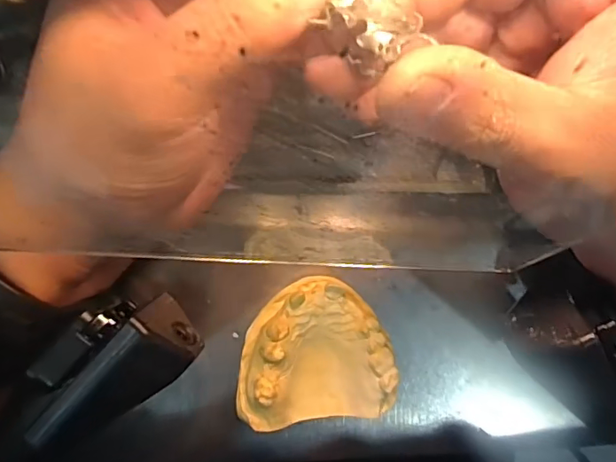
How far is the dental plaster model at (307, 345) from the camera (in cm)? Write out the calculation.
Opposite edges: (238, 375), (399, 375)
Actual size ≈ 7.5 cm
Apparent size = 399 - 238 = 161 px
Focal length ≈ 500 px
Distance from the camera = focal length · actual size / apparent size = 500 · 7.5 / 161 = 23.3 cm
